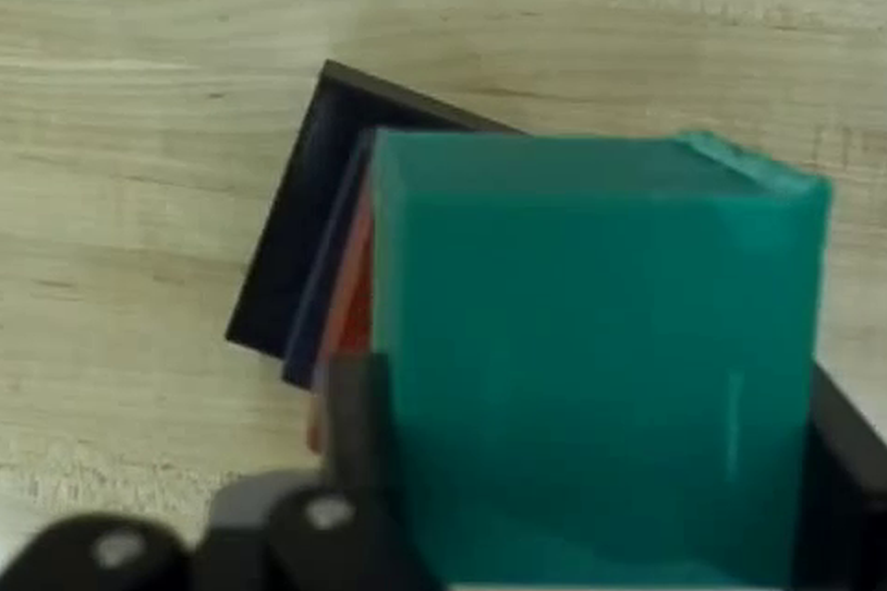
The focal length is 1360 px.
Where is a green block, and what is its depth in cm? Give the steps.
Location: (595, 300)
Edges: (388, 360), (812, 360)
Span in pixels = 812 - 388 = 424 px
True span ≈ 4.5 cm
Distance = focal length * true span / span in pixels = 1360 * 4.5 / 424 = 14.4 cm
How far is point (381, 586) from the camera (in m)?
0.112
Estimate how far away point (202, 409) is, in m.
0.394
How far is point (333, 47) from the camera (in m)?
0.371
